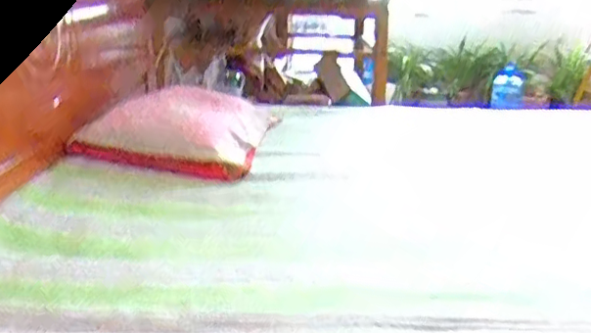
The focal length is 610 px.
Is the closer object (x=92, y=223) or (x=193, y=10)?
(x=92, y=223)

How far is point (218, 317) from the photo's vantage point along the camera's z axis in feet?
2.367

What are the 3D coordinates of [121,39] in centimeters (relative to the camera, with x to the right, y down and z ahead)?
(-53.9, -39.3, 189.8)

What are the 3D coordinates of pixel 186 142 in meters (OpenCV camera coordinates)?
(-0.251, -0.055, 1.405)

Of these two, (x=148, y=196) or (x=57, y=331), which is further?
(x=148, y=196)

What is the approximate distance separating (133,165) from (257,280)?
62.7 cm

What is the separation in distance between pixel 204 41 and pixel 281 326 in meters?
2.310

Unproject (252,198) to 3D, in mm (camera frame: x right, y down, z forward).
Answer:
(-86, 65, 1242)

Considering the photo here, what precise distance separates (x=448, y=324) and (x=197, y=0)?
7.375ft

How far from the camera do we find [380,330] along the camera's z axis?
0.723 meters

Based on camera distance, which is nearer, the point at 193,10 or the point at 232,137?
the point at 232,137

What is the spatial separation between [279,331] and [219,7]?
222.5 cm

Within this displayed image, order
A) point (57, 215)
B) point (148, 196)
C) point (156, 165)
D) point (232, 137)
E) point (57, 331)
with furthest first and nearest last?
point (232, 137) → point (156, 165) → point (148, 196) → point (57, 215) → point (57, 331)

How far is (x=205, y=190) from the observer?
4.105ft

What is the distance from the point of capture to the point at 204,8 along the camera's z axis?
2.650 meters

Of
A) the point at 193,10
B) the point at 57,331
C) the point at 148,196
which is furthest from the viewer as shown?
the point at 193,10

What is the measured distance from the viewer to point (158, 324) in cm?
70.6

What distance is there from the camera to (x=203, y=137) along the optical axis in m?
1.401

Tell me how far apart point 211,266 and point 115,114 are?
680 mm

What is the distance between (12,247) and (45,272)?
8.1 cm

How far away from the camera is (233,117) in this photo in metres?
1.580

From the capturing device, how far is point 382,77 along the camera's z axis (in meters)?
2.684

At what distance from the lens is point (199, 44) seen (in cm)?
284.2
